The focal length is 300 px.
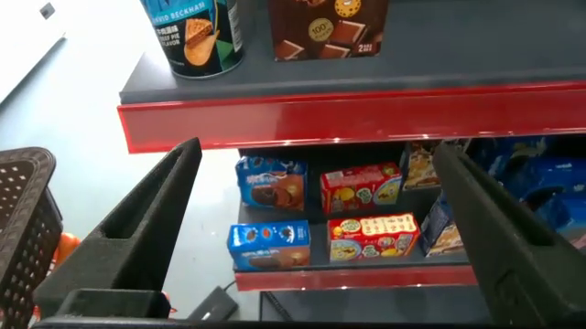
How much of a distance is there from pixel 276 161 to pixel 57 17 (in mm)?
2428

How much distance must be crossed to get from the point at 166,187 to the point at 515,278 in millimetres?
101

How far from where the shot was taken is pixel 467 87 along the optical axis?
230mm

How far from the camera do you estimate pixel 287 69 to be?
0.830ft

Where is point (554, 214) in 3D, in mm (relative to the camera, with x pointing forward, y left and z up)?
(487, -432, -77)

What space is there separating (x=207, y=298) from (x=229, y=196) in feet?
1.378

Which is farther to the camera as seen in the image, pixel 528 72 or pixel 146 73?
pixel 146 73

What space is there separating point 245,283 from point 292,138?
41.6cm

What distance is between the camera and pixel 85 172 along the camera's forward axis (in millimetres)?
1407

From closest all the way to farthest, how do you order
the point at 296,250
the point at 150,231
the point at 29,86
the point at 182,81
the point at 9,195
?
the point at 150,231, the point at 182,81, the point at 9,195, the point at 296,250, the point at 29,86

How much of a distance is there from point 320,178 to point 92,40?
2240 mm

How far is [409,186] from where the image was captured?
0.639 m

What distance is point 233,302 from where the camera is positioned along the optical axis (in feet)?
3.313

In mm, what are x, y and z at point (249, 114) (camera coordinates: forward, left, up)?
(246, 35, 44)

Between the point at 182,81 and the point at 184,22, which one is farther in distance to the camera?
the point at 182,81

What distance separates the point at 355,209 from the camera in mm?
625

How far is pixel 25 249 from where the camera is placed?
0.262 m

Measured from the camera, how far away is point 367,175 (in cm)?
58.0

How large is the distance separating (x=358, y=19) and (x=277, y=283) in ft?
1.600

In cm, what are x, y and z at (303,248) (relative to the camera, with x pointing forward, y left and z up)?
(50.9, -1.9, -13.8)

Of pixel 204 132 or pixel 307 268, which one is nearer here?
pixel 204 132

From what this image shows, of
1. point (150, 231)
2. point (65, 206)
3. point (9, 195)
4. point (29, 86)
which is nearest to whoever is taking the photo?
point (150, 231)

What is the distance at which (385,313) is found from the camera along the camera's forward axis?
2.839 ft
